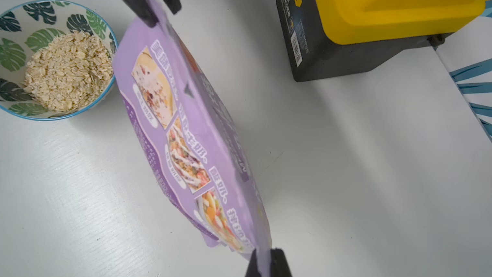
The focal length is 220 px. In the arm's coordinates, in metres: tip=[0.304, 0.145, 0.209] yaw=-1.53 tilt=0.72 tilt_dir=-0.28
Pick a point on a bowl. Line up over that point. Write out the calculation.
Bowl: pixel (23, 30)
Spot straight below the gripper: (227, 209)
Error right in the picture ~ -0.226 m
Error up in the picture ~ 0.176 m
Picture right, in the arm's axes = (cos(yaw), sin(yaw)) = (cos(-1.53), sin(-1.53)) = (0.041, -0.999)
Picture up, in the arm's axes = (-sin(yaw), cos(yaw)) = (0.999, 0.041)
Move = error right * picture right + error up * picture up = -0.226 * (0.041, -0.999) + 0.176 * (0.999, 0.041) = (0.167, 0.233) m
Goal = tip + move = (0.304, 0.145) + (0.167, 0.233) = (0.471, 0.378) m
Distance to move = sqrt(0.167**2 + 0.233**2) = 0.287 m
Lined up already (within 0.02 m)? 0.287 >= 0.02, so no
